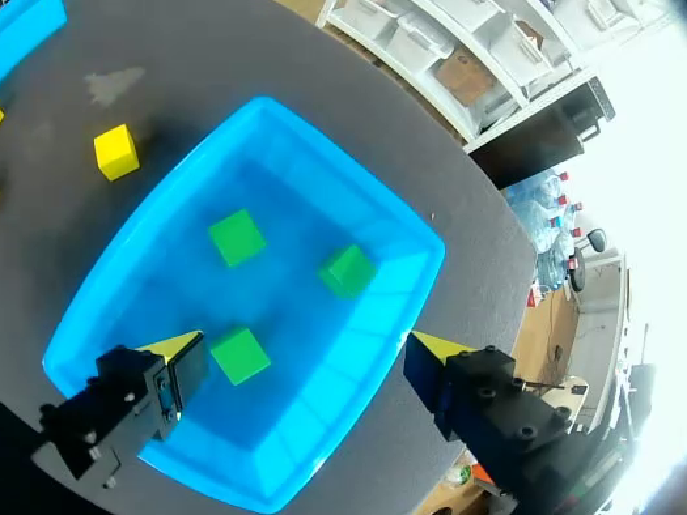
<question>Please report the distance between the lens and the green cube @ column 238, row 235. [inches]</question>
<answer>6.6 inches</answer>
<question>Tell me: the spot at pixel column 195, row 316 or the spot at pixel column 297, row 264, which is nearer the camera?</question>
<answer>the spot at pixel column 195, row 316</answer>
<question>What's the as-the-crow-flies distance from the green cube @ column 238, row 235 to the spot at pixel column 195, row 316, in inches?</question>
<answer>2.7 inches</answer>
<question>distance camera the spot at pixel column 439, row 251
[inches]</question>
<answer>7.3 inches</answer>
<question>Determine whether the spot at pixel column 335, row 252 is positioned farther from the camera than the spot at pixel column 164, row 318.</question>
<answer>yes</answer>
